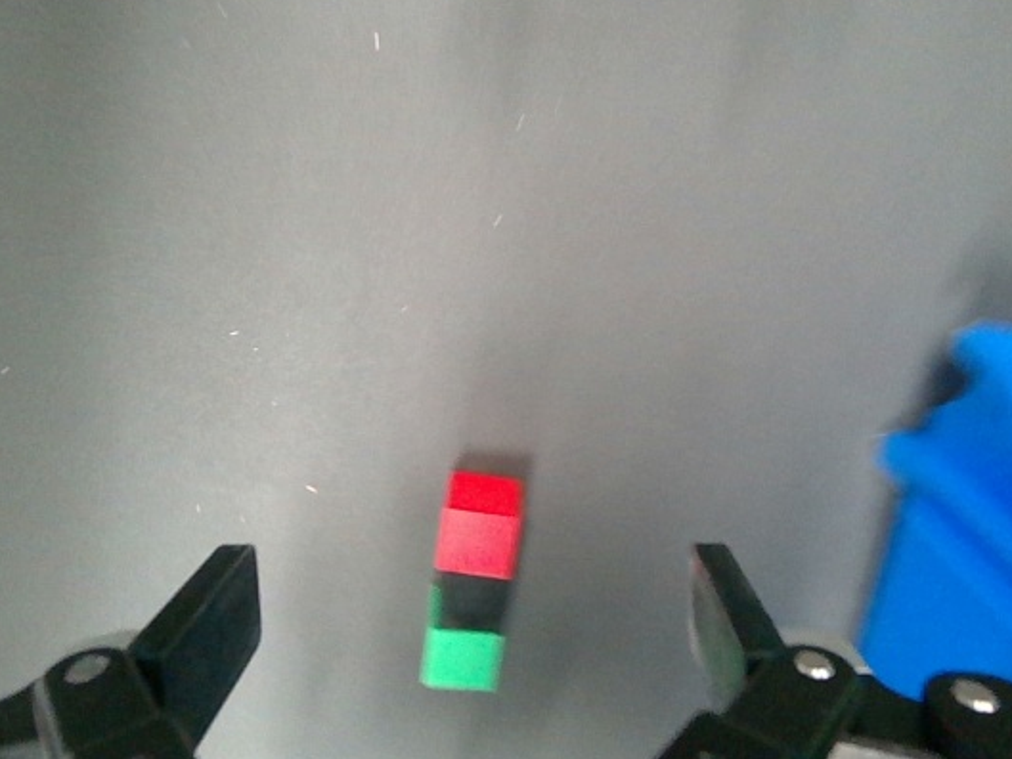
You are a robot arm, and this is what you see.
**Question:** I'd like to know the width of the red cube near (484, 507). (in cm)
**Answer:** About 3.7 cm across.

